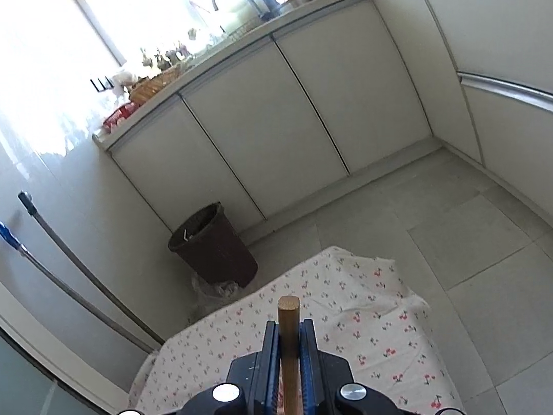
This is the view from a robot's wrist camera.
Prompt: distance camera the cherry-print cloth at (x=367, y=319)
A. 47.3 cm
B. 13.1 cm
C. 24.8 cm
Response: A

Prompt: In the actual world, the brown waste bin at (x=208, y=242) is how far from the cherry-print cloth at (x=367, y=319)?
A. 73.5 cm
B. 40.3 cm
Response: A

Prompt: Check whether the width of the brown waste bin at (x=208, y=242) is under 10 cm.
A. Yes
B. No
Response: B

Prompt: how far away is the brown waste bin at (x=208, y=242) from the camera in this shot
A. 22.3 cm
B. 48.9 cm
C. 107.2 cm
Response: C

